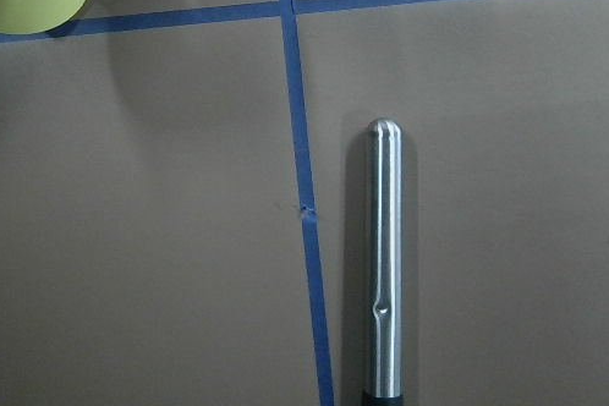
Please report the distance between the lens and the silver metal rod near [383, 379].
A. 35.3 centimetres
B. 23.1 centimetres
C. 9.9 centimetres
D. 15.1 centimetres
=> A.
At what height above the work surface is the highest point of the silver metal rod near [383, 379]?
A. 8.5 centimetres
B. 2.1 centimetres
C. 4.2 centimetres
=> B.
